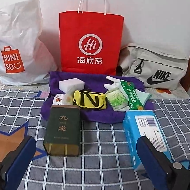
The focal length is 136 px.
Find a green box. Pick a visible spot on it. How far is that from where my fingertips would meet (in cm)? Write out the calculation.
Where the fingertips would meet: pixel (86, 135), depth ≈ 13.1 cm
Green box: pixel (63, 131), depth ≈ 29.5 cm
Forward = object depth - fingertip depth = 29.5 - 13.1 = 16.4 cm
Right of the fingertips ≈ -5.1 cm
Down from the fingertips ≈ 3.4 cm
Straight-line distance = √(forward² + right² + down²) = √(16.4² + (-5.1)² + 3.4²) = 17.5 cm
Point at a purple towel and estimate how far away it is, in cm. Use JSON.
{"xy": [101, 117], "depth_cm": 38.1}
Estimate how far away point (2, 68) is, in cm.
44.2
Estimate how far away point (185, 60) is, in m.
0.504
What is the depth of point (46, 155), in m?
0.308
